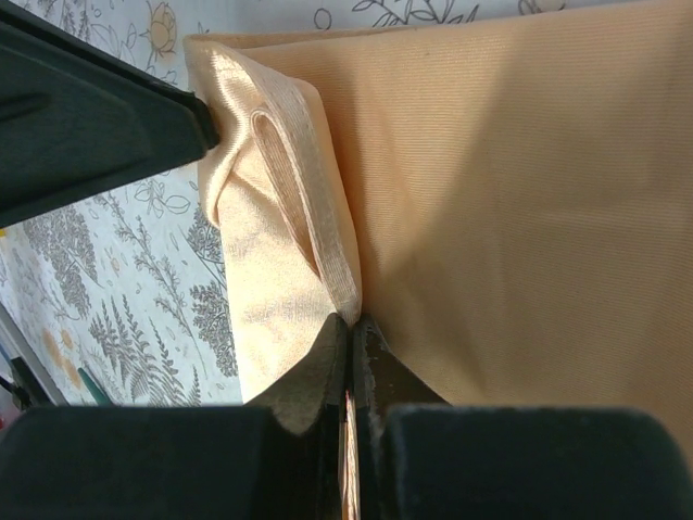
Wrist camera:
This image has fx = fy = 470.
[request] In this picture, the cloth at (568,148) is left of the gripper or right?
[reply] right
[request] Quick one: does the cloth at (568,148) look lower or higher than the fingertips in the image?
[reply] higher
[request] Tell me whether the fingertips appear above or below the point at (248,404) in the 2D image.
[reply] above
